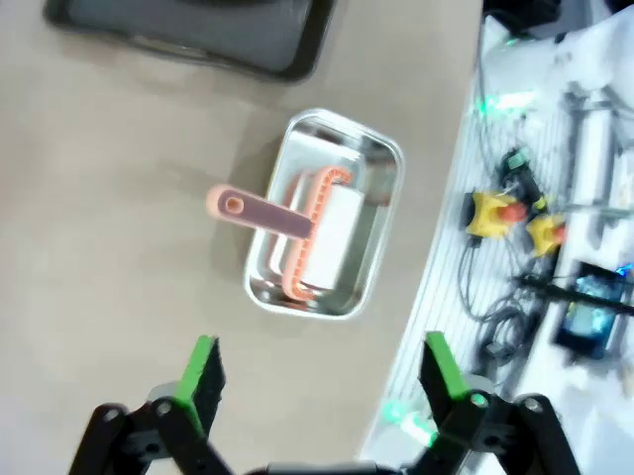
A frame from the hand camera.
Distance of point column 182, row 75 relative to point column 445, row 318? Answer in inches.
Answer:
25.1 inches
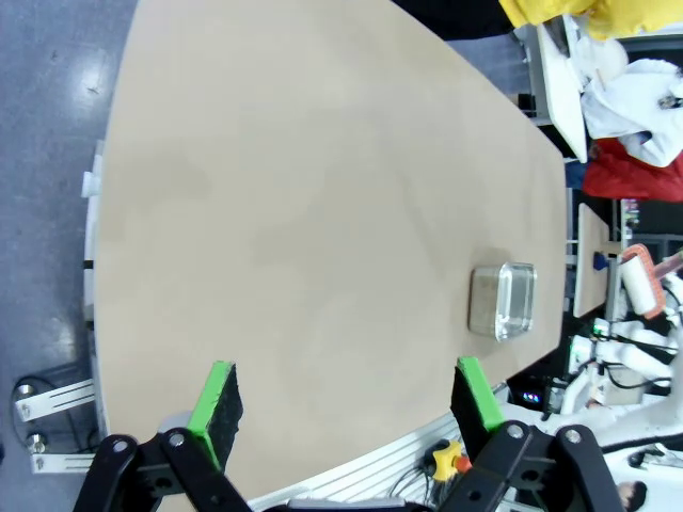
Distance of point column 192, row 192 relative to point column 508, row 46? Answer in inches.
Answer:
113.4 inches
